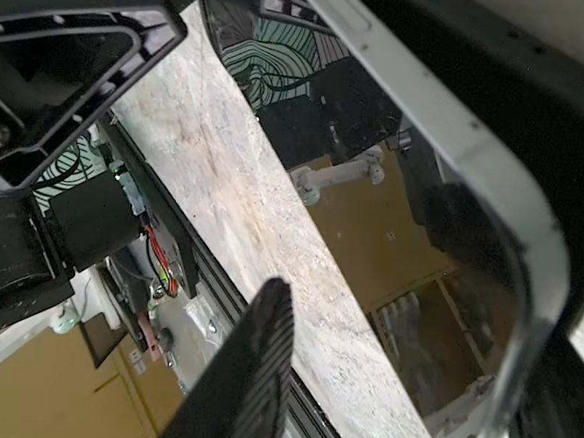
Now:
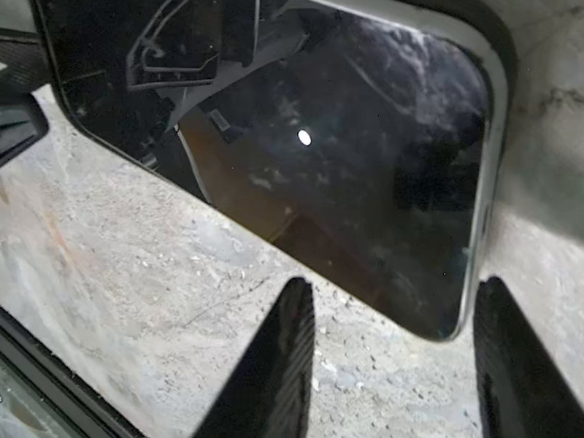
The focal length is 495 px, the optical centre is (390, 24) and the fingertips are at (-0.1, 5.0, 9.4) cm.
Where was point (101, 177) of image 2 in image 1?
[284, 175]
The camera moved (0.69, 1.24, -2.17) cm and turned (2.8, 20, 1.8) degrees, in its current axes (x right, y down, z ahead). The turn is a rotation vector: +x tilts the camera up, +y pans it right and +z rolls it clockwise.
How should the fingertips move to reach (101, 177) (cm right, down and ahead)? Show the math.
Match in image 1: (284, 175)
Lens distortion: small
With the camera's turn undone = (284, 175) rotated by (-2.8, -20, -1.8) degrees = (82, 235)
Disparity in y = 235 − 177 = 58 px
Pixels from centre = 235 − 24 = 211 px
Depth = (focal length × move down − pixels from centre × move ahead) / disparity = (495 × 1.24 − 211 × (-2.17)) / 58 = (613.8 − (-457.87)) / 58 = 1071.67 / 58 = 18.5 cm
Right of the camera ≈ -10.9 cm
Down from the camera ≈ 5.4 cm
Offset = (right, down, depth) − fingertips = (-10.9, 5.4, 18.5) − (-0.1, 5.0, 9.4) = (-10.8, 0.4, 9.1) cm
Between the fingers? no
